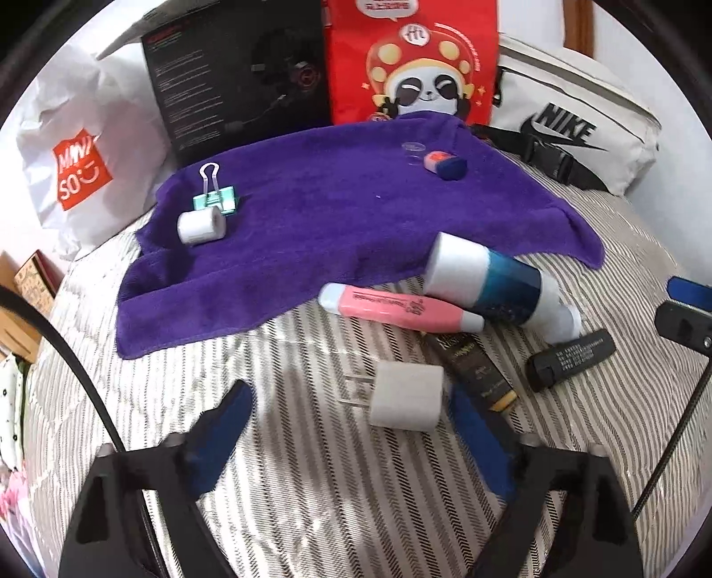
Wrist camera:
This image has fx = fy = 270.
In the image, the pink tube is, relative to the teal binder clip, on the right.
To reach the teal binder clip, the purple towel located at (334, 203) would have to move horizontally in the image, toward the left.
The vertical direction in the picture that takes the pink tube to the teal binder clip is up.
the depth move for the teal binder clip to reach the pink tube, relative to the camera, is closer
